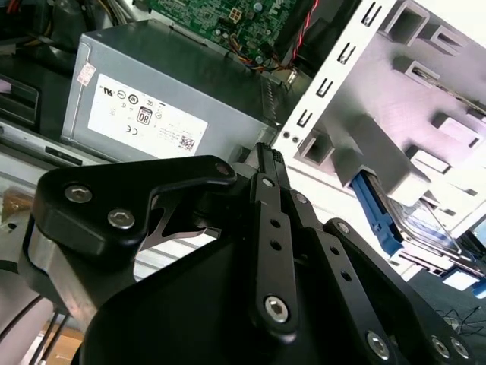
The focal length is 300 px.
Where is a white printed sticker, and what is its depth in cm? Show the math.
Position in the image: (127, 115)
Opposite edges: (93, 100), (196, 147)
Size in the image = √((196 − 93)² + (147 − 100)²) = 113 px
Physical size ≈ 7.7 cm
Distance from the camera = focal length × physical size / size in the image = 300 × 7.7 / 113 = 20.4 cm
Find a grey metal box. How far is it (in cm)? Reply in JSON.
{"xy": [194, 95], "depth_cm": 20.0}
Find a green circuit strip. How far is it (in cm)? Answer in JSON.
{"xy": [215, 19], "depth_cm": 29.9}
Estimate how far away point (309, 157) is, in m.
0.350
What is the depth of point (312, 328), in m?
0.071
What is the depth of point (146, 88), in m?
0.198
